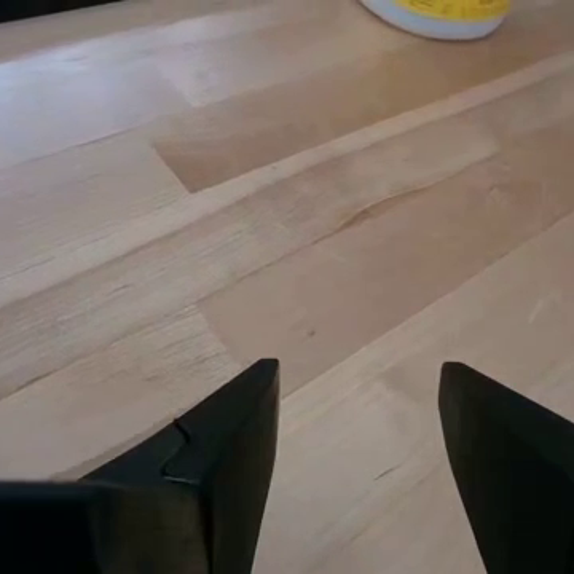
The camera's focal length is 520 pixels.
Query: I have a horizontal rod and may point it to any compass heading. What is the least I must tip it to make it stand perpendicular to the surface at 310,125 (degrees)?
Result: 90 deg
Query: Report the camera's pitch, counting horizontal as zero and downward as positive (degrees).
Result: 55 deg
